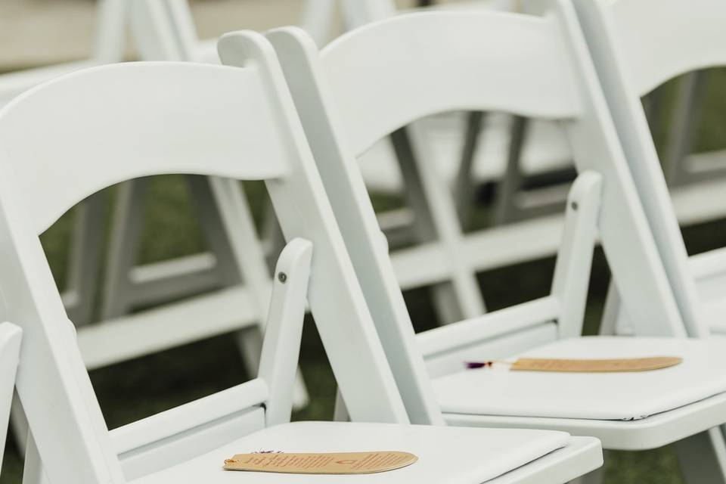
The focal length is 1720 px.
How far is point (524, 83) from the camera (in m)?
1.759
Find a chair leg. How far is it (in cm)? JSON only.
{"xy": [438, 225], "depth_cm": 236.0}
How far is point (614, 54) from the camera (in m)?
1.788
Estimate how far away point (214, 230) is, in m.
2.259
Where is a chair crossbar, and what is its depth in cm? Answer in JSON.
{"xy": [167, 327], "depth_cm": 225.6}
